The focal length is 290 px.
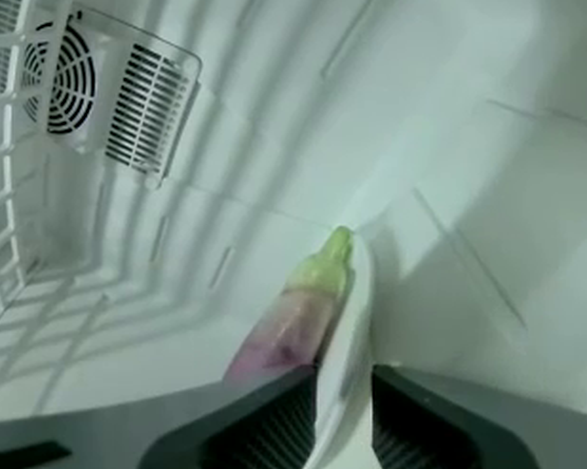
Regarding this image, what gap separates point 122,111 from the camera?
19.3 cm

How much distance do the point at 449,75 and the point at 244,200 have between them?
173mm

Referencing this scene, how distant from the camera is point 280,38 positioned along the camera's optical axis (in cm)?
16.0

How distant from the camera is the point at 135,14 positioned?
15.4 cm

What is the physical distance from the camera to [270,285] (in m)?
0.274

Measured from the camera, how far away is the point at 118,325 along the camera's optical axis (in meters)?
0.256

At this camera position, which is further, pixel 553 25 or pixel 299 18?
pixel 299 18

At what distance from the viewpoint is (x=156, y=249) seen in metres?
0.262

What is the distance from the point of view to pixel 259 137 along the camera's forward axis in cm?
19.9

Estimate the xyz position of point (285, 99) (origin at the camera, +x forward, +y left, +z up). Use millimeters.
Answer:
(182, 7, 89)

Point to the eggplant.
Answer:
(291, 314)

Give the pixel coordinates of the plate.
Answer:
(348, 399)

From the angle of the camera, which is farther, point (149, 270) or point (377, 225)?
point (149, 270)

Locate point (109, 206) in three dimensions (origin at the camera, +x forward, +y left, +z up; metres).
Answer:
(0.239, 0.163, 0.025)

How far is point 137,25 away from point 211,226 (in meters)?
0.159

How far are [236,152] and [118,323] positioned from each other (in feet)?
0.648

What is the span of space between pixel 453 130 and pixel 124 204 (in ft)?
0.848

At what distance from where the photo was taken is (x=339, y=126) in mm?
187

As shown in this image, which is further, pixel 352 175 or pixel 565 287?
pixel 352 175
